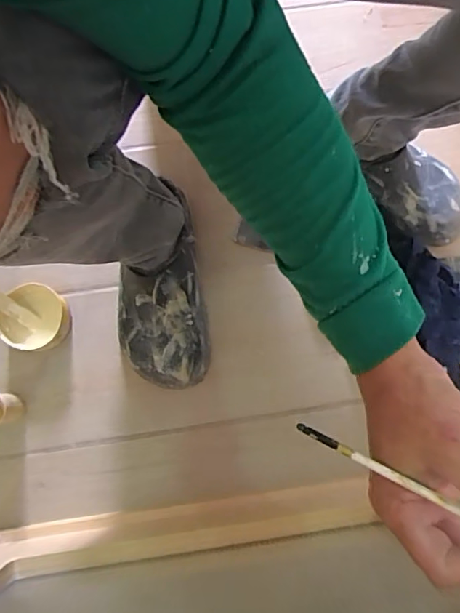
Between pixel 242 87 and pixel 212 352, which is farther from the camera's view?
pixel 212 352

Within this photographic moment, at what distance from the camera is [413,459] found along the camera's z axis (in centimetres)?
29.2

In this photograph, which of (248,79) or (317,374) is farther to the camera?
(317,374)

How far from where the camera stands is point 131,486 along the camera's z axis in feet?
2.116

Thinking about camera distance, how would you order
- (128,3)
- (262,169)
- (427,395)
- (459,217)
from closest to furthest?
(128,3) → (427,395) → (262,169) → (459,217)

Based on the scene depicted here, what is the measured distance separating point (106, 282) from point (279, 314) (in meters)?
0.242

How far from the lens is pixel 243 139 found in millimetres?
325

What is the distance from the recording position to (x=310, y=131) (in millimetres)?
326

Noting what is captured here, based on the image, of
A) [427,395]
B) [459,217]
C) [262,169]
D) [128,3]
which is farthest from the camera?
[459,217]

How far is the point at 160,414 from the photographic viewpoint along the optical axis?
67.5 centimetres

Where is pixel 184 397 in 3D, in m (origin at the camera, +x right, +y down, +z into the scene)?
(-0.060, 0.118, 0.674)

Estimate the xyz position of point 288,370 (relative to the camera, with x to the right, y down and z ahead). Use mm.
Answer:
(78, 85, 681)

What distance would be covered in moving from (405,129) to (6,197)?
494 millimetres

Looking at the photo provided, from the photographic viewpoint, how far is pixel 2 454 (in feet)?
2.154

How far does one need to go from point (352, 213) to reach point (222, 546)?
0.393 metres

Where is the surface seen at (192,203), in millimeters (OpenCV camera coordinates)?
(-51, -142, 698)

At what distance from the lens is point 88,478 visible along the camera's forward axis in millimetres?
645

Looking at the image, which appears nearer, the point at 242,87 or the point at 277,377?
the point at 242,87

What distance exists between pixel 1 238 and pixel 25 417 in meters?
0.427

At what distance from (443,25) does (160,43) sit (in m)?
0.353

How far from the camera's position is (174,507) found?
62.6cm

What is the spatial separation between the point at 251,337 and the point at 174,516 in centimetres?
23.7

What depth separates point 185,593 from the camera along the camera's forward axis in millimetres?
641
